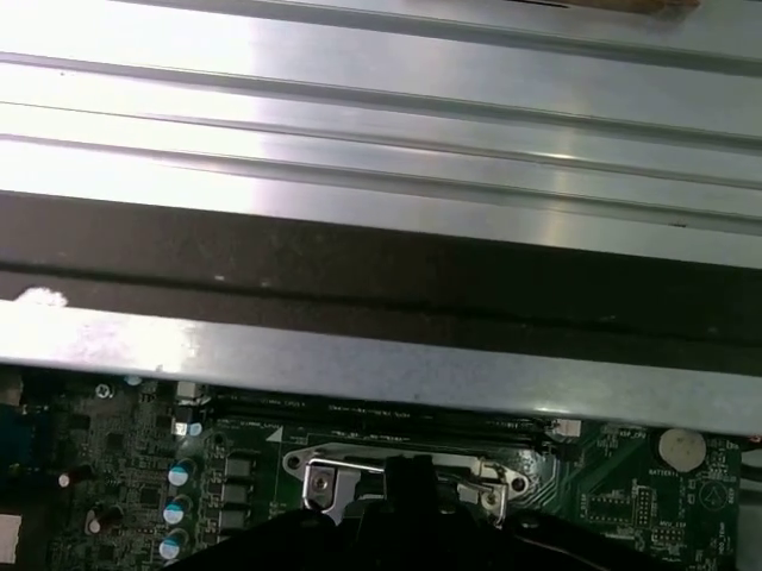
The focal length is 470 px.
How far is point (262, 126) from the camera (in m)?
0.226
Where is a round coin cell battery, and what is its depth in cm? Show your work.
Location: (681, 447)
Edge pixels: (659, 450), (705, 450)
Apparent size = 705 - 659 = 46 px
Real size ≈ 2.0 cm
Depth = focal length × real size / apparent size = 470 × 2.0 / 46 = 20.4 cm
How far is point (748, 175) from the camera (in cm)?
22.8
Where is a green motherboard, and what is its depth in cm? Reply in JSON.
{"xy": [631, 501], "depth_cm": 19.8}
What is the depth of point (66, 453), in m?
0.194
